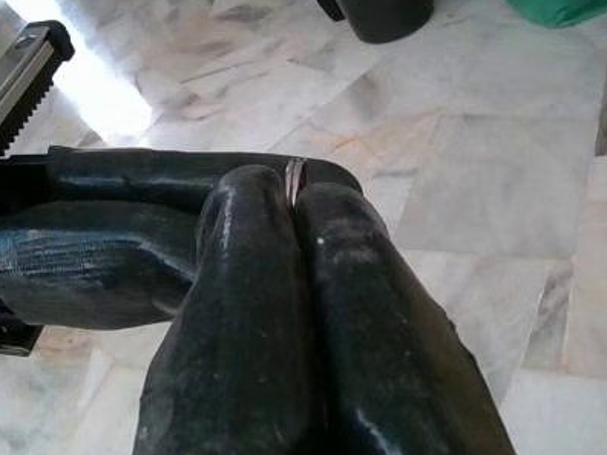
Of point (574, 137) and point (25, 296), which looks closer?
point (25, 296)

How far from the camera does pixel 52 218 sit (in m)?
0.126

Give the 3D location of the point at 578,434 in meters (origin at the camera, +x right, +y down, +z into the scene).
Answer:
(0.358, 0.269, 0.845)

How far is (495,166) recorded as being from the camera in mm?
1173

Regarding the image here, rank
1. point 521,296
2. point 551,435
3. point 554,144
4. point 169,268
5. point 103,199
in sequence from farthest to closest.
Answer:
point 554,144 → point 521,296 → point 551,435 → point 103,199 → point 169,268

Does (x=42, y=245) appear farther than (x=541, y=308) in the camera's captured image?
No

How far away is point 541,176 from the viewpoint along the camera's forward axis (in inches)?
43.80

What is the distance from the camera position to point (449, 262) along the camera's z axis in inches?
42.68

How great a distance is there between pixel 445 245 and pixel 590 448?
39.3cm

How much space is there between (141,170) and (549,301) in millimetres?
942

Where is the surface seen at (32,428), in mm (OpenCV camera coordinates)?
(-551, 407, 1259)

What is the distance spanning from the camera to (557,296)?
97.0cm

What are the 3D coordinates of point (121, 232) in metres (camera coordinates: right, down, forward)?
(-0.035, 0.001, 0.118)

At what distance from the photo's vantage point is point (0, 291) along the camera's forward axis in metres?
0.129

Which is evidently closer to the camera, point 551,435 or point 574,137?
point 551,435

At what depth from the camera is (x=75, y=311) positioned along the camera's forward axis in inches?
4.99

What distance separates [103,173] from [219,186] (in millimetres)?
51

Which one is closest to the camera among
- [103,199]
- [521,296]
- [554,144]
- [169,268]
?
[169,268]

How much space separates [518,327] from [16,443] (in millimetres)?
992

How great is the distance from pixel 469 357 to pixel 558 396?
2.975 ft

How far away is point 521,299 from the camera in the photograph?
0.991 metres

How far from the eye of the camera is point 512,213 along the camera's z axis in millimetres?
1093

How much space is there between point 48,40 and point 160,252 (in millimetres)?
82
